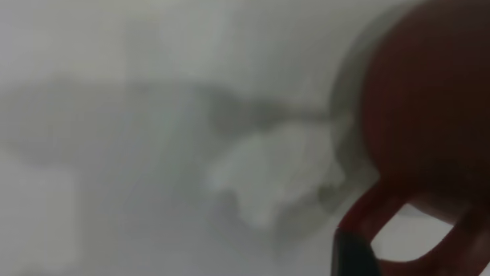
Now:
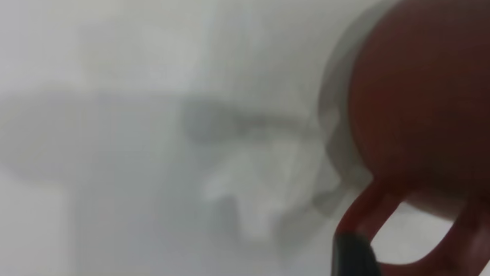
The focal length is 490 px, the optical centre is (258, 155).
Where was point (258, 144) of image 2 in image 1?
[313, 81]
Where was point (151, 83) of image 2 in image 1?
[217, 7]
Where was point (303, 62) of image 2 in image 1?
[365, 4]
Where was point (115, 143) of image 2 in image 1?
[178, 61]
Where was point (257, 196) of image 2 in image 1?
[306, 132]
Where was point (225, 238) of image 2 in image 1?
[271, 170]
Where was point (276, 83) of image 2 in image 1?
[337, 22]
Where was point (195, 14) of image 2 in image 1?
out of view
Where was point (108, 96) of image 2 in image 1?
[176, 14]
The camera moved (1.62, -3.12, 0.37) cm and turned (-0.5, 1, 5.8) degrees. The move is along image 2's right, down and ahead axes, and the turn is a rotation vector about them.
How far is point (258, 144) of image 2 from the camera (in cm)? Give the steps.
Same point in image 1: (313, 81)
Lens distortion: small
Without the rotation = (313, 81) rotated by (0.5, -1, -5.8) degrees = (296, 72)
Parallax in y = 72 - 144 = -72 px
Pixels from centre = 72 - 155 = -83 px
Depth = (focal length · move down - pixels from centre · move ahead) / parallax = (490 · (-3.12) - (-83) · 0.37) / (-72) = (-1528.8 - (-30.71)) / (-72) = -1498.09 / (-72) = 20.8 cm
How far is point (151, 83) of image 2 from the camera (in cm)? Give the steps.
Same point in image 1: (217, 7)
Lens distortion: small
Without the rotation = (217, 7) rotated by (0.5, -1, -5.8) degrees = (193, 7)
Parallax in y = 7 - 83 = -76 px
Pixels from centre = 7 - 155 = -148 px
Depth = (focal length · move down - pixels from centre · move ahead) / parallax = (490 · (-3.12) - (-148) · 0.37) / (-76) = (-1528.8 - (-54.76)) / (-76) = -1474.04 / (-76) = 19.4 cm
